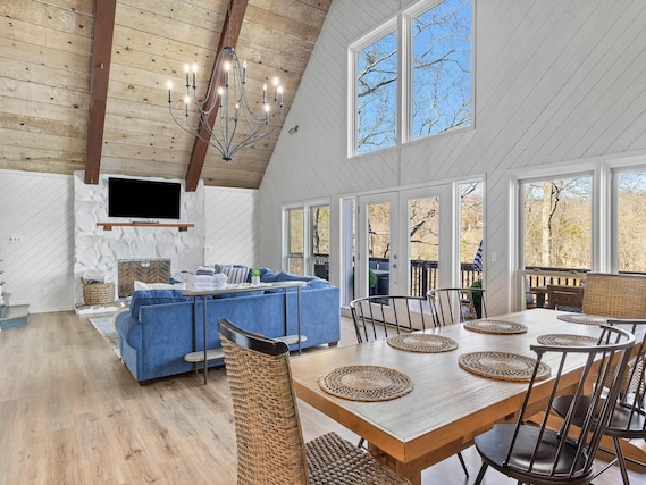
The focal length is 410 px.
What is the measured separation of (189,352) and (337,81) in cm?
479

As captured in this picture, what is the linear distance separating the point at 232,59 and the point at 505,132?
153 inches

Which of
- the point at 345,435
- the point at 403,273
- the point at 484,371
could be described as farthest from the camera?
the point at 403,273

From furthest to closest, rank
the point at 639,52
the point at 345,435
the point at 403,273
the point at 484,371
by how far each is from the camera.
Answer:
1. the point at 403,273
2. the point at 639,52
3. the point at 345,435
4. the point at 484,371

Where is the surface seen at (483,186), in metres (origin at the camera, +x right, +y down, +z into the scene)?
(1.80, -0.62, 4.56)

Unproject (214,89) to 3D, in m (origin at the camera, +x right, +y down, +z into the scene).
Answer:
(-1.68, -2.38, 6.40)

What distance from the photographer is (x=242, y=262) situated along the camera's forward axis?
8935 mm

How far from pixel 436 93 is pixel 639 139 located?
2424mm

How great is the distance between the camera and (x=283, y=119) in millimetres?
7821

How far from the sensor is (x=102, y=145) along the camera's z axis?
688 cm

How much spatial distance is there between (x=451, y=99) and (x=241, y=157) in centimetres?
444

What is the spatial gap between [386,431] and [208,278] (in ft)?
9.36

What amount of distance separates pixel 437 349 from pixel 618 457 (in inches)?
35.7

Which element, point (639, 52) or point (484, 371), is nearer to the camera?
point (484, 371)

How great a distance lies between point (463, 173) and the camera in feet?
15.4

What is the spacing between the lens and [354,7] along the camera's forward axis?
6.20 meters

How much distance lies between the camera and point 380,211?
19.5 ft

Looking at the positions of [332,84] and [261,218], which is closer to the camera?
[332,84]

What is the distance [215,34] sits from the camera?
6099 millimetres

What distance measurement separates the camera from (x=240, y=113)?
24.0 feet

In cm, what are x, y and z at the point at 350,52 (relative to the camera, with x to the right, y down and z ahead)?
(43, -295, 637)

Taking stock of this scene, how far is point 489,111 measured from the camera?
4.40 metres
